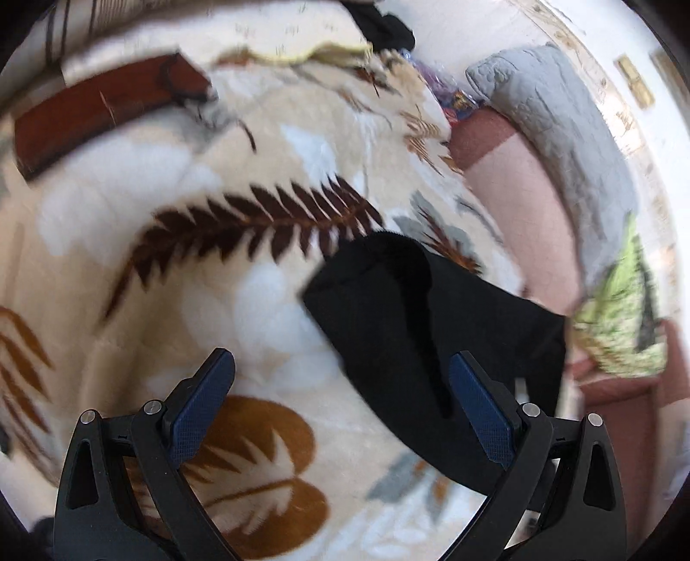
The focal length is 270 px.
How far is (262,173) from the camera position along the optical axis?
5.72 inches

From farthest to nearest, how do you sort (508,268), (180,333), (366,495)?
(508,268) → (366,495) → (180,333)

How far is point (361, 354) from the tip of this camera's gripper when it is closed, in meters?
0.034

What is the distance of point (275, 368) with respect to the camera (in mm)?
130

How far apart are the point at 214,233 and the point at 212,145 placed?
0.057 metres

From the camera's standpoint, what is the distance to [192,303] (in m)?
0.113

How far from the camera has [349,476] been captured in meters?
0.127

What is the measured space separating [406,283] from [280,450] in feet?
0.463

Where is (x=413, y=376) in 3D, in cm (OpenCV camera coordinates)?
(5.0, 6.5, 17.2)

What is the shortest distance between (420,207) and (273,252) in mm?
196

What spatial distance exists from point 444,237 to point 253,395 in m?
0.258

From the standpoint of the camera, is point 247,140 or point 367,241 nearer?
point 247,140

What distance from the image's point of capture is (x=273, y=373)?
128mm

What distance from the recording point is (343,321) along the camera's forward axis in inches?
6.34

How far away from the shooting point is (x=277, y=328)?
138 mm

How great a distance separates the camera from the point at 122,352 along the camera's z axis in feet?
0.270

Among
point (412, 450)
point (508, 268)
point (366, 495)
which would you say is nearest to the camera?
point (366, 495)

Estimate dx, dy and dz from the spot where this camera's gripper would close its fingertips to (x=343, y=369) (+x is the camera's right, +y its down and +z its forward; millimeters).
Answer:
(1, 17, 23)

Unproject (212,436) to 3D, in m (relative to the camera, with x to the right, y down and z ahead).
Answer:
(-0.060, 0.071, 0.098)

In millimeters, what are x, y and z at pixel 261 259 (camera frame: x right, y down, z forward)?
(-45, -13, 144)

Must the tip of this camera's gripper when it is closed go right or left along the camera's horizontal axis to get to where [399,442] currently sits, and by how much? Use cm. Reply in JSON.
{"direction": "right", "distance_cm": 4.0}

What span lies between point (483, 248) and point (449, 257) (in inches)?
4.84

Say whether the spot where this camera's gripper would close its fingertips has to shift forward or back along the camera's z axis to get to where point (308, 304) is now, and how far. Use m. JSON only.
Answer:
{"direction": "forward", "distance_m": 0.023}

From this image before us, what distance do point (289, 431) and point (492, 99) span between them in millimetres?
655

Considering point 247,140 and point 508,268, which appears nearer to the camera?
point 247,140

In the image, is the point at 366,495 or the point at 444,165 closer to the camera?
the point at 366,495

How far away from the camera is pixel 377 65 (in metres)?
0.402
